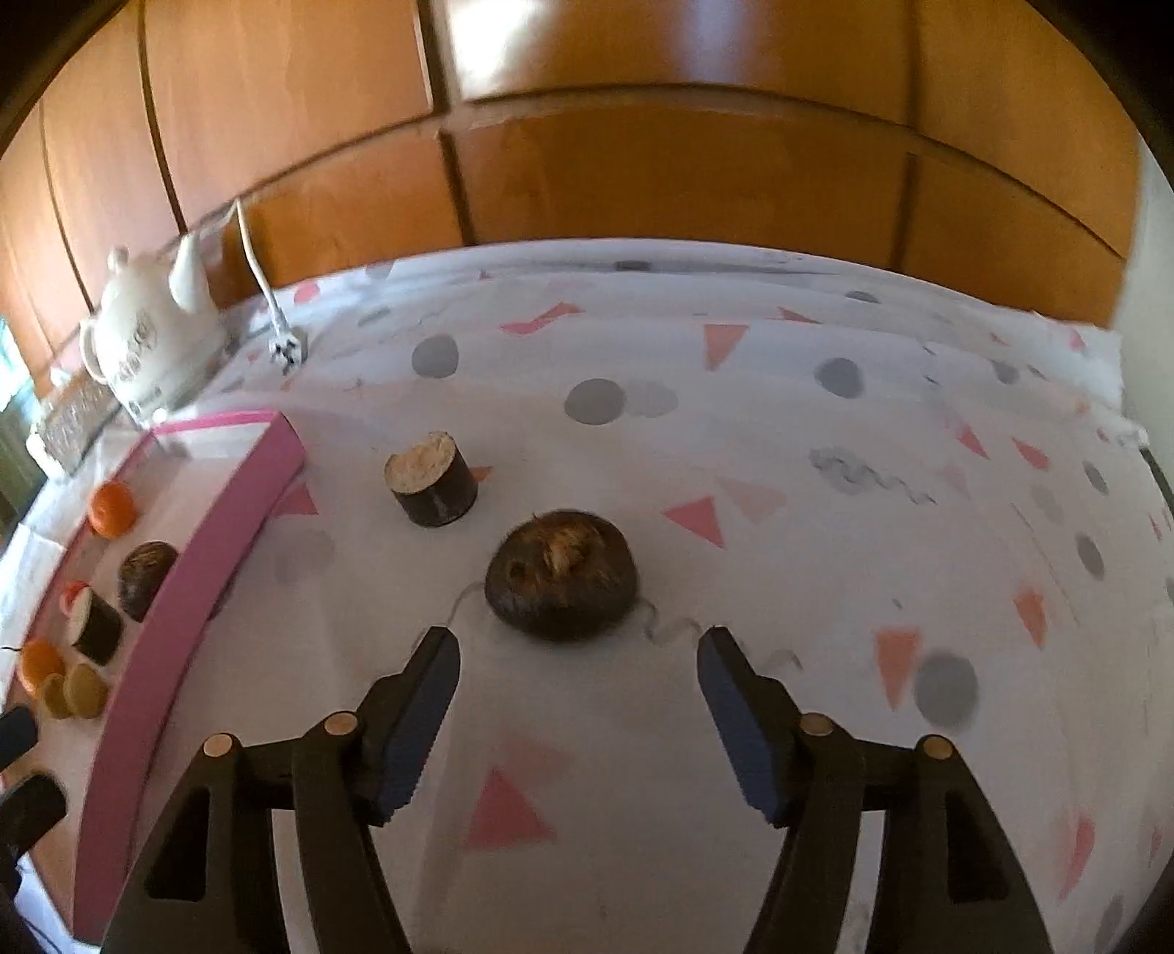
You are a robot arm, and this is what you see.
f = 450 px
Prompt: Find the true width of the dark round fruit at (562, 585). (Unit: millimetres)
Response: About 47 millimetres

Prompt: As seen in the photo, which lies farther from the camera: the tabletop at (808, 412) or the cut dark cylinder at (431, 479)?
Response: The tabletop

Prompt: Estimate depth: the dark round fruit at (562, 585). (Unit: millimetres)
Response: About 129 millimetres

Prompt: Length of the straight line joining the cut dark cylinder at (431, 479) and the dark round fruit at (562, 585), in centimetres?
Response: About 7 centimetres

